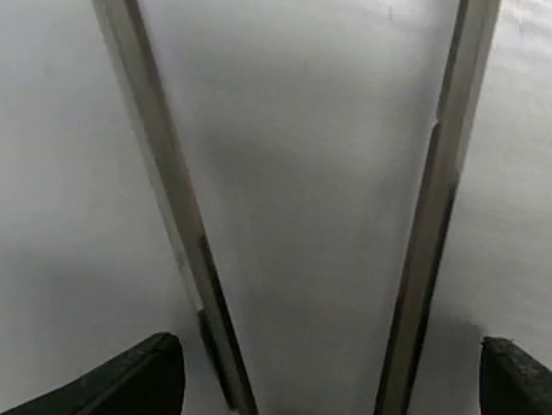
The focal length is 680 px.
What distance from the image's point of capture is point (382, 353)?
0.147m

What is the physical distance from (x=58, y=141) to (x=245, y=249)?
0.043 m

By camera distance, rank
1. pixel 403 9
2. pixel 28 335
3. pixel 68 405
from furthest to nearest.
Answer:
1. pixel 28 335
2. pixel 403 9
3. pixel 68 405

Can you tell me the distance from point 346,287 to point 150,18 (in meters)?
0.065

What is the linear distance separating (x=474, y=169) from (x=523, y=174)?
0.033 feet

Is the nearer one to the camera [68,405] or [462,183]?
[68,405]

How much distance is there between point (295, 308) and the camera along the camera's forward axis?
0.146 m

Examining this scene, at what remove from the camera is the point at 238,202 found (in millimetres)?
142

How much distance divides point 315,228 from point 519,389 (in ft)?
0.179

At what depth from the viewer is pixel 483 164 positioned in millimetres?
135

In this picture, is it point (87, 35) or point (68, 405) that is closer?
point (68, 405)

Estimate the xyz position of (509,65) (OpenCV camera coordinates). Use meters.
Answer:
(0.045, -0.028, 0.131)

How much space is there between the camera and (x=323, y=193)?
0.140 meters

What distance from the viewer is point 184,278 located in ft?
0.483

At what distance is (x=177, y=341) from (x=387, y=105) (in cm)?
6.6

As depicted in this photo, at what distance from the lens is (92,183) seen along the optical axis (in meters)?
0.144

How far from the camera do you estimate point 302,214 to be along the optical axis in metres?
0.141

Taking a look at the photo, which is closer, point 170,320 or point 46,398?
point 46,398

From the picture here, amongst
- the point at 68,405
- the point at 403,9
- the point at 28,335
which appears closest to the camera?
the point at 68,405

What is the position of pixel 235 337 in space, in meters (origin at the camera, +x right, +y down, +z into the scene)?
(-0.009, 0.029, 0.150)

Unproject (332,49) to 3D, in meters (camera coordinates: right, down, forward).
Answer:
(0.011, -0.030, 0.133)

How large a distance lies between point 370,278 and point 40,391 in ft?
0.257

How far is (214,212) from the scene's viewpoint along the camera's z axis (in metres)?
0.143
